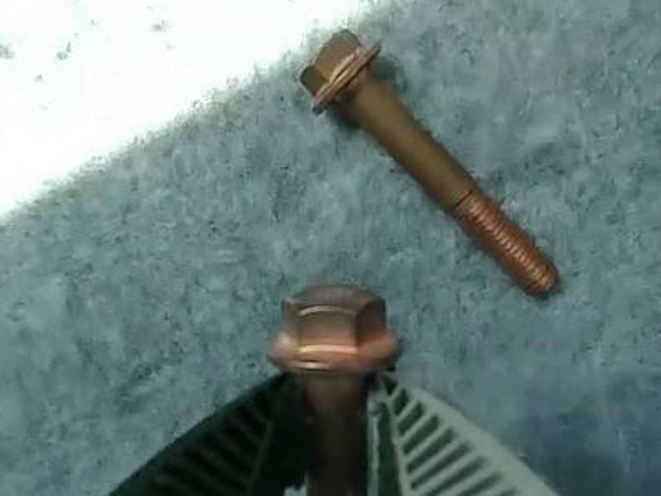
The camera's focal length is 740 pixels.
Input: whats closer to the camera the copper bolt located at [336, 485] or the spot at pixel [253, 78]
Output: the copper bolt located at [336, 485]
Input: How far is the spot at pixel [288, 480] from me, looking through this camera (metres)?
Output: 0.111 meters
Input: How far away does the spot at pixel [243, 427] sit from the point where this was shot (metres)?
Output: 0.111 meters
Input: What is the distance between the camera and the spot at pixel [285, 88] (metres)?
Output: 0.175 meters
